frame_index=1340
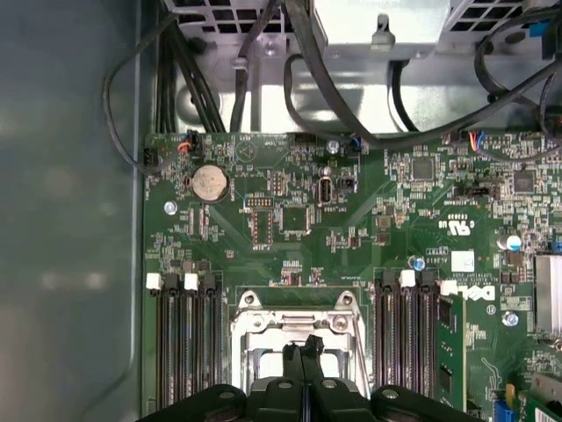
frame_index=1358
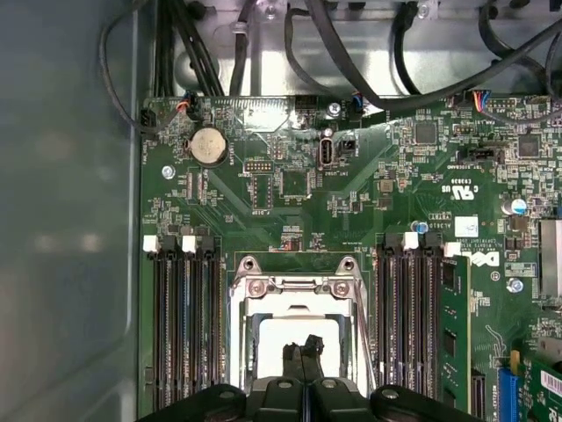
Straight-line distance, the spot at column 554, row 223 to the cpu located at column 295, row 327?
15.1 cm
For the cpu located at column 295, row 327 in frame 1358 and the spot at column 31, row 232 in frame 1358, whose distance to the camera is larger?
the cpu located at column 295, row 327 in frame 1358
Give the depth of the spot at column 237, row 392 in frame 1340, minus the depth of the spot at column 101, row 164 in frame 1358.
-6.0 cm
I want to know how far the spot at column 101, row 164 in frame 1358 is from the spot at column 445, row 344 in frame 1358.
19.5 cm
